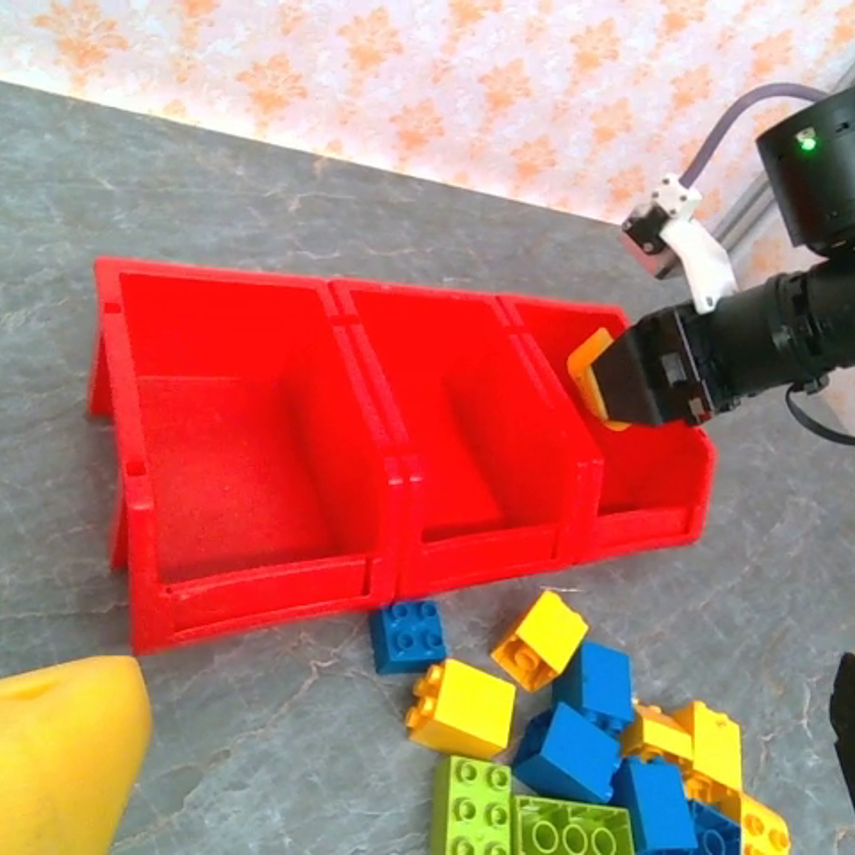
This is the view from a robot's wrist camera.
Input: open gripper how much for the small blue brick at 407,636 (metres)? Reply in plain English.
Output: The true width of the small blue brick at 407,636 is 0.035 metres.
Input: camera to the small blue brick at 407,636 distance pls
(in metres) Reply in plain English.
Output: The depth of the small blue brick at 407,636 is 0.348 metres.
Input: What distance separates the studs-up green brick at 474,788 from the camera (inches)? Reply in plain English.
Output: The studs-up green brick at 474,788 sits 12.5 inches from the camera.
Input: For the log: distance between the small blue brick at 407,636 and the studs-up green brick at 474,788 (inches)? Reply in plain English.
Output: The 3D distance between the small blue brick at 407,636 and the studs-up green brick at 474,788 comes to 3.0 inches.
